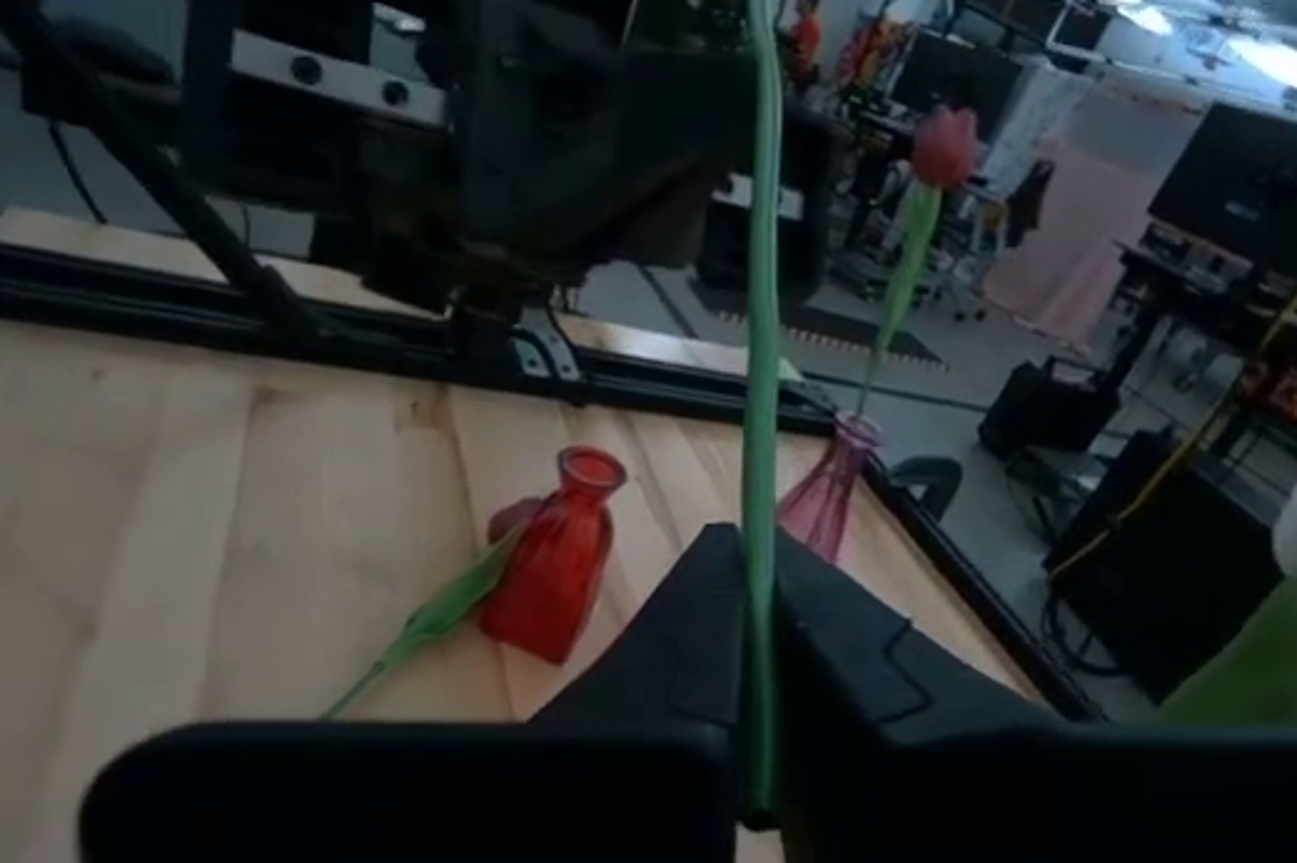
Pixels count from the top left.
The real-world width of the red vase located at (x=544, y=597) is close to 4.3 centimetres.
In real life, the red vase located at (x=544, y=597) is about 11.4 centimetres long.
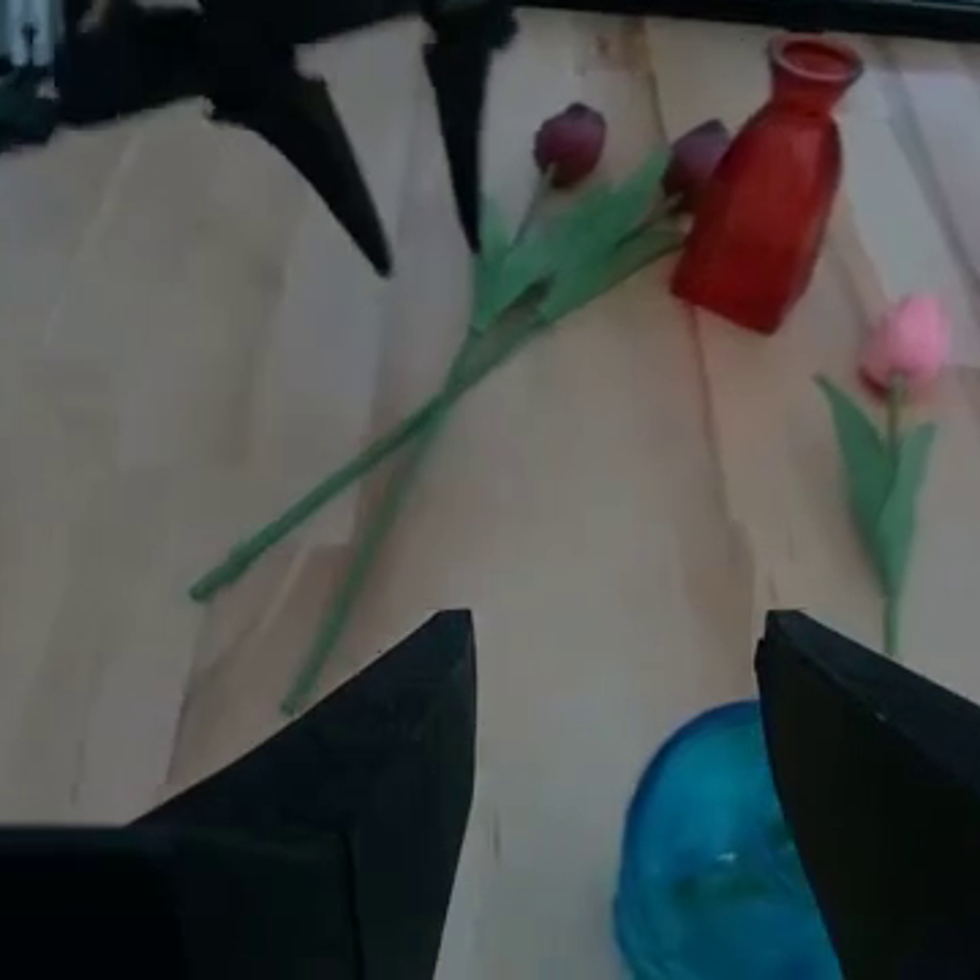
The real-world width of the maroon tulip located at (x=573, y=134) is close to 3.9 centimetres.
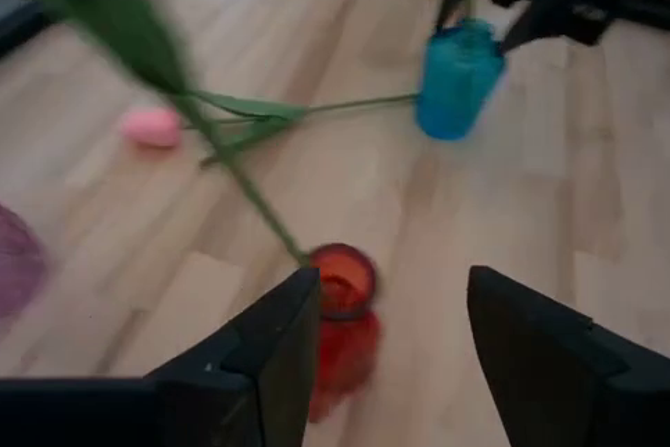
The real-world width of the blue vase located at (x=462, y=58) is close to 6.1 centimetres.
